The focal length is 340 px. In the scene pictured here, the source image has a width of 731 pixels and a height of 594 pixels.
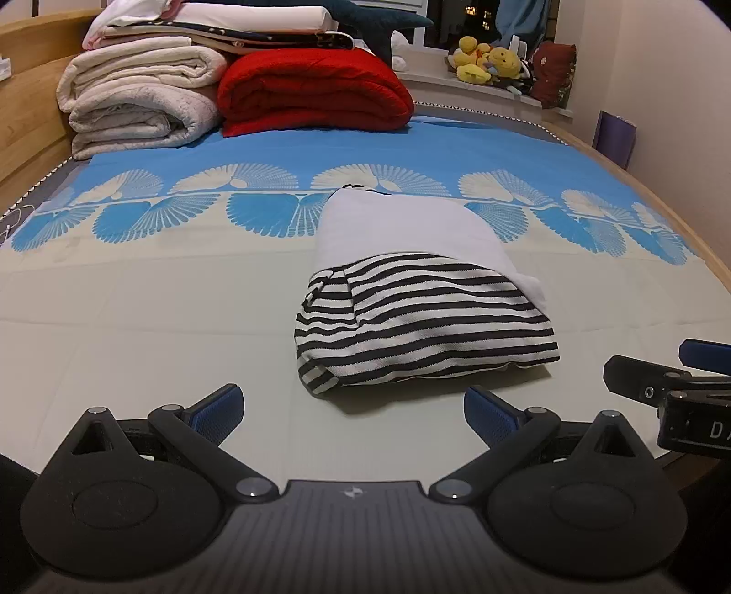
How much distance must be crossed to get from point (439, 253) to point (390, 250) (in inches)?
1.96

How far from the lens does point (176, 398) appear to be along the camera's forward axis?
28.7 centimetres

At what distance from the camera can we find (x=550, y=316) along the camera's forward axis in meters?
0.395

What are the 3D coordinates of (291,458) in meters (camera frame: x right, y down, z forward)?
(-0.054, 0.126, 0.258)

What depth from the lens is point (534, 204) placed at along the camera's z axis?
2.121 ft

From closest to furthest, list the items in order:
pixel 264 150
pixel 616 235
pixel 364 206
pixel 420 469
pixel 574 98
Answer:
pixel 420 469, pixel 364 206, pixel 616 235, pixel 264 150, pixel 574 98

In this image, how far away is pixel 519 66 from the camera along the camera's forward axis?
1193 mm

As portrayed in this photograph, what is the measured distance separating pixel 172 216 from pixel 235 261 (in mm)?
205

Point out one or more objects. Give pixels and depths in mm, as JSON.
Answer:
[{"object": "folded striped garment", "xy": [425, 320], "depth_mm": 282}, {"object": "bed", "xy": [137, 320], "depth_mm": 354}]

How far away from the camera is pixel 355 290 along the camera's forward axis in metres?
0.306

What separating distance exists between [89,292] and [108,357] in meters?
0.149

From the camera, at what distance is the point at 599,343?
1.188 ft

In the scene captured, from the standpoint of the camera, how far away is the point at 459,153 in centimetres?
83.3

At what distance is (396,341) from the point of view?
276mm

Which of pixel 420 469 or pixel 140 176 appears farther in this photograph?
pixel 140 176

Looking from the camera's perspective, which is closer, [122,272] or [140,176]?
[122,272]

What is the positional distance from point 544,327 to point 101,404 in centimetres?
46.5

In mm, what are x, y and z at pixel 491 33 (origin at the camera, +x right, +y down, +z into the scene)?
(861, -1738, 1508)
